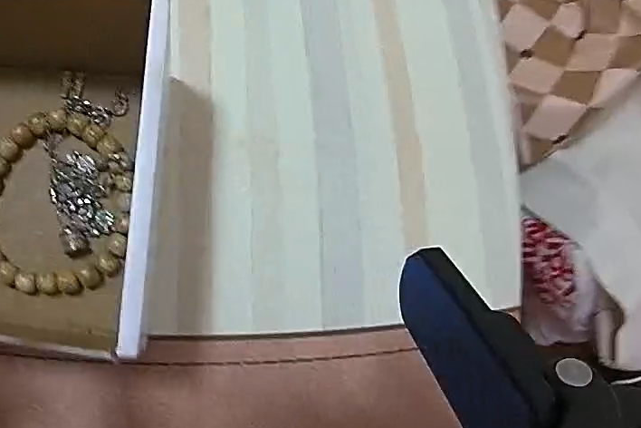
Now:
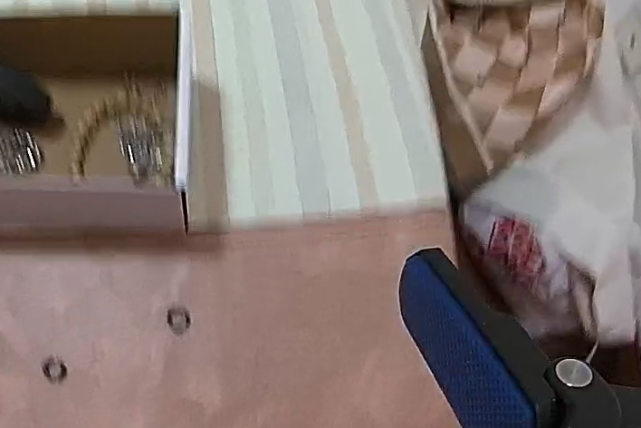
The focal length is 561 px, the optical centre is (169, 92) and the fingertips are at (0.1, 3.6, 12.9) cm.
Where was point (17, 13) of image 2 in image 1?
out of view
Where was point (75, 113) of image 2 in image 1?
out of view
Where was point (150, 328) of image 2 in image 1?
out of view
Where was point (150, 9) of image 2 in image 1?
out of view
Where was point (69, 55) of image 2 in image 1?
out of view
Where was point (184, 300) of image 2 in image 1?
out of view
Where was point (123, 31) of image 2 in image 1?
[67, 8]
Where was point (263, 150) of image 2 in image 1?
[273, 214]
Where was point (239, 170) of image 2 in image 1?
[234, 245]
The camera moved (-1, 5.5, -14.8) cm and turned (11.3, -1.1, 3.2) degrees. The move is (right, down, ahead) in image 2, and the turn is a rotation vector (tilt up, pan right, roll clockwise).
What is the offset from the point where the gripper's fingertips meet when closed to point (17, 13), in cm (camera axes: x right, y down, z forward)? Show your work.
Same point in image 1: out of view, so can't triangulate
Depth by eye ≈ 34.9 cm
Right of the camera ≈ -9.8 cm
Down from the camera ≈ -5.1 cm
Offset = (right, down, depth) − fingertips = (-9.8, -5.1, 34.9) − (0.1, 3.6, 12.9) = (-9.9, -8.7, 22.0) cm
Would closing now pinch that exact spot? no
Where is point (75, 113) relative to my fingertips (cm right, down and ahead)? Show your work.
Same point in image 1: out of view, so can't triangulate
Depth by eye ≈ 38.4 cm
Right of the camera = (x − centre x) × depth ÷ focal length = (75 − 169) × 38.4 ÷ 561 = -6.4 cm
Down from the camera = (y − centre y) × depth ÷ focal length = (113 − 92) × 38.4 ÷ 561 = 1.4 cm
Offset = (right, down, depth) − fingertips = (-6.4, 1.4, 38.4) − (0.1, 3.6, 12.9) = (-6.5, -2.2, 25.5) cm
Would closing now pinch that exact spot? no
